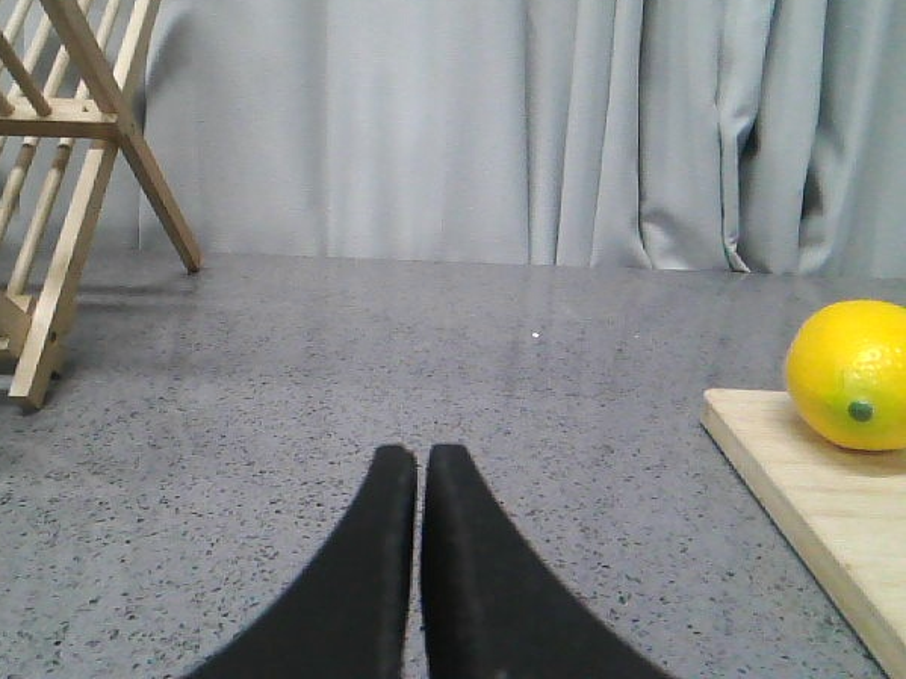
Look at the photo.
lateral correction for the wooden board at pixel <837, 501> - Right.
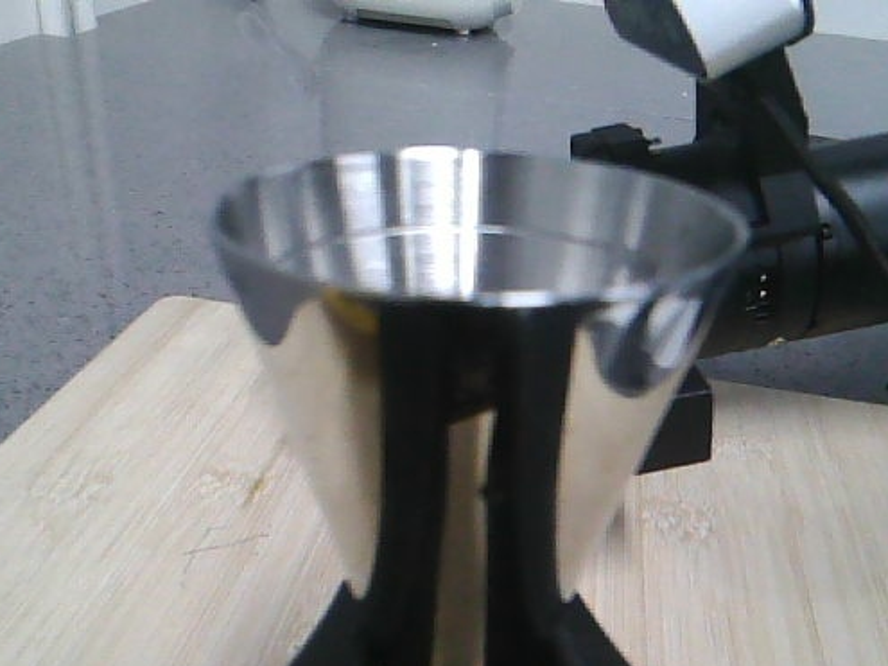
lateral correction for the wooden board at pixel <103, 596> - Left.
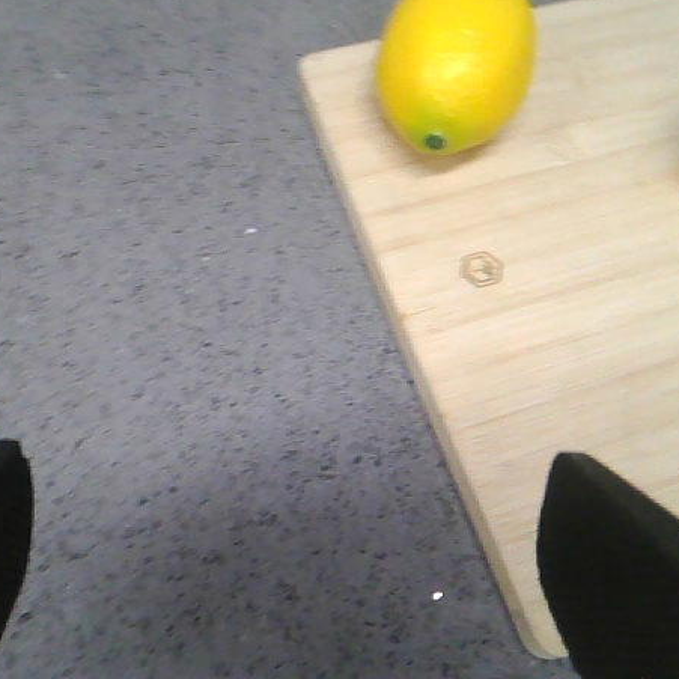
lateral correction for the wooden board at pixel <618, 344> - Right.
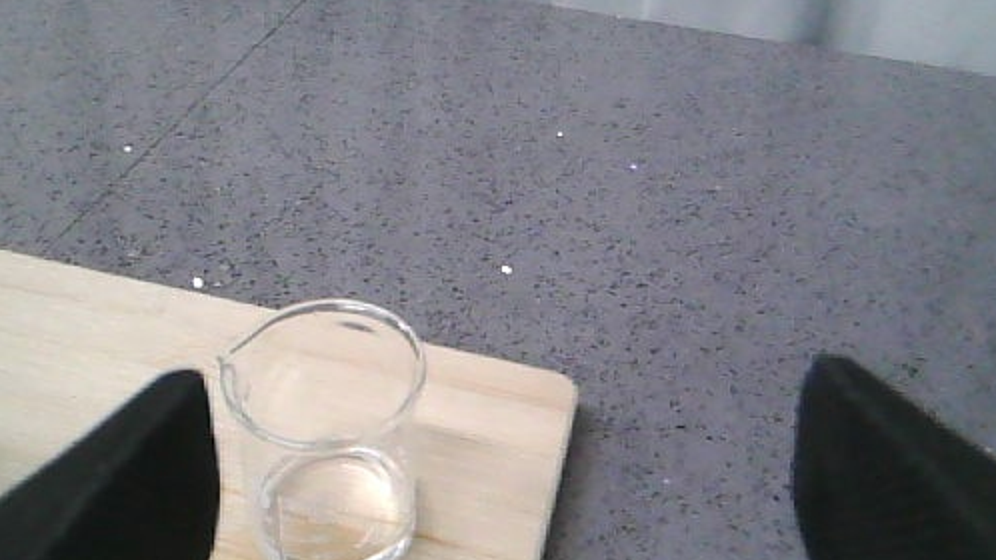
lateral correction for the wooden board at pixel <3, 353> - Left.
